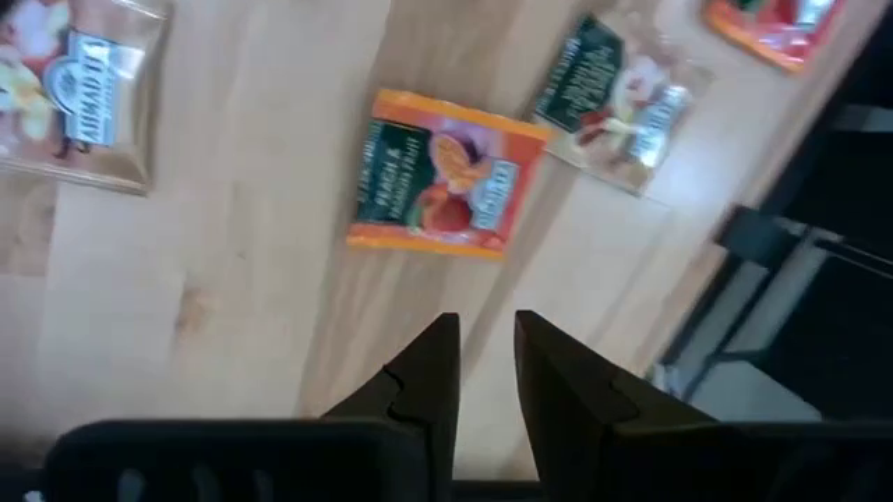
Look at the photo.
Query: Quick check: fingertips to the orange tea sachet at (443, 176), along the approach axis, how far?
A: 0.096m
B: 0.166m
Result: A
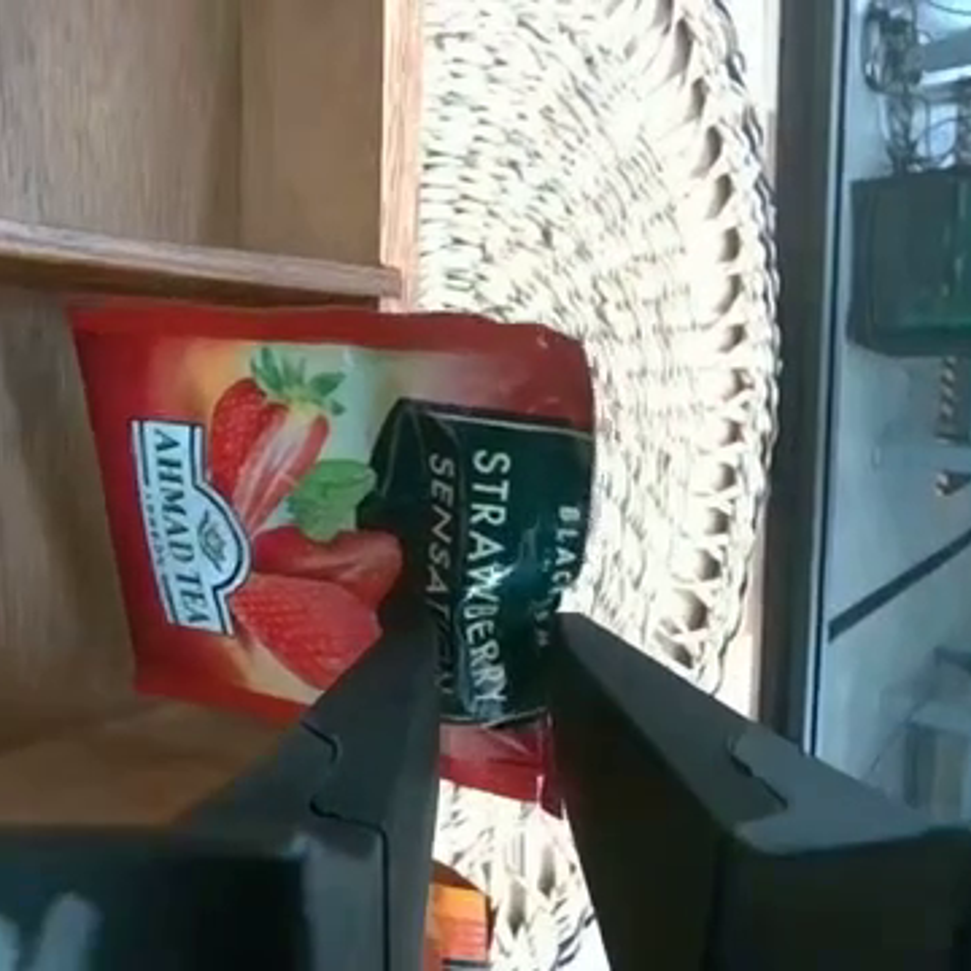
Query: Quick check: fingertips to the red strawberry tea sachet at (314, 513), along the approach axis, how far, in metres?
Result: 0.006m
